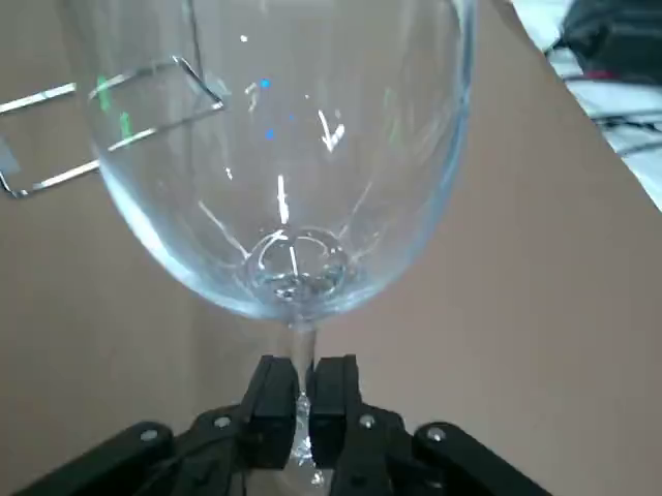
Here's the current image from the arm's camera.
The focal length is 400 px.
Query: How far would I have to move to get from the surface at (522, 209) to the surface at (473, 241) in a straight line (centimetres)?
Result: About 6.9 centimetres.
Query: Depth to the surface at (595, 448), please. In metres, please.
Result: Depth: 0.257 metres.
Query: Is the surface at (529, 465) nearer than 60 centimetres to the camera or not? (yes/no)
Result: yes
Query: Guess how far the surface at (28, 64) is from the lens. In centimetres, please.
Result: Around 41.8 centimetres.
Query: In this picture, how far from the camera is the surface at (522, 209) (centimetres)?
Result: Somewhere near 37.2 centimetres.
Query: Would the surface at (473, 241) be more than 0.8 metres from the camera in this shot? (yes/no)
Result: no
